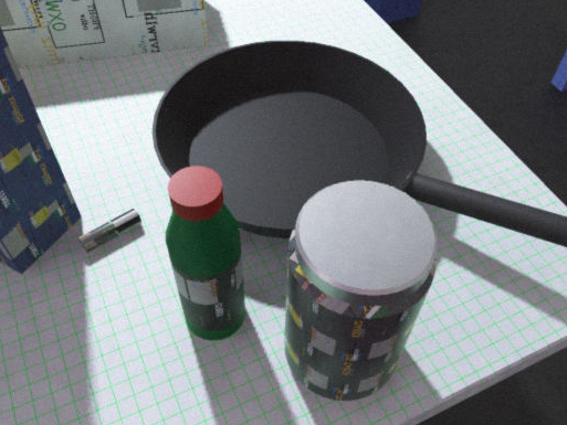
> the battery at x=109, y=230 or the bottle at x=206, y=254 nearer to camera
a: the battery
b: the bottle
b: the bottle
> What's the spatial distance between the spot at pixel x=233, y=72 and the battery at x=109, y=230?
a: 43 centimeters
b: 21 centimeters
b: 21 centimeters
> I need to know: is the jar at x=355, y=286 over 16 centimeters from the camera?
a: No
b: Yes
b: Yes
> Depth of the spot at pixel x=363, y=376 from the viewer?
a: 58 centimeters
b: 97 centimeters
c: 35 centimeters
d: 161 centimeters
c: 35 centimeters
